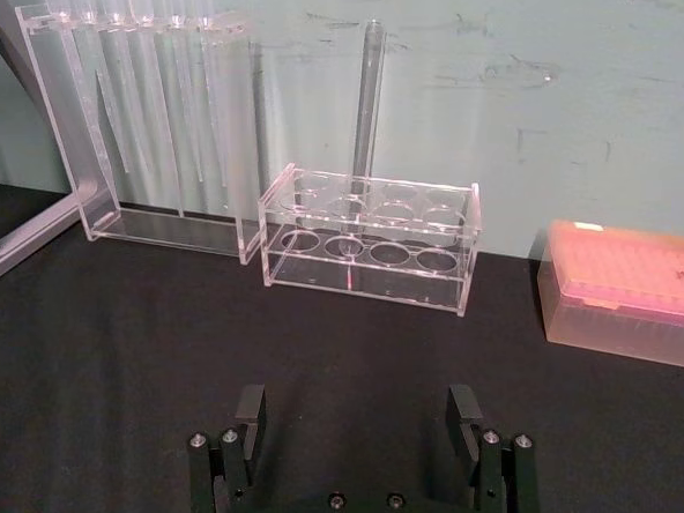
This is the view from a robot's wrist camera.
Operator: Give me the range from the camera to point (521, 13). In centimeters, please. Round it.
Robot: 30 cm.
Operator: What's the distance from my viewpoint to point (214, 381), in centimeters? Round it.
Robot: 28 cm.
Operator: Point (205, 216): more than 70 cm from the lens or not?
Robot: No.
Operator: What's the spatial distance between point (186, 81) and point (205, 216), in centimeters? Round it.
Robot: 13 cm.
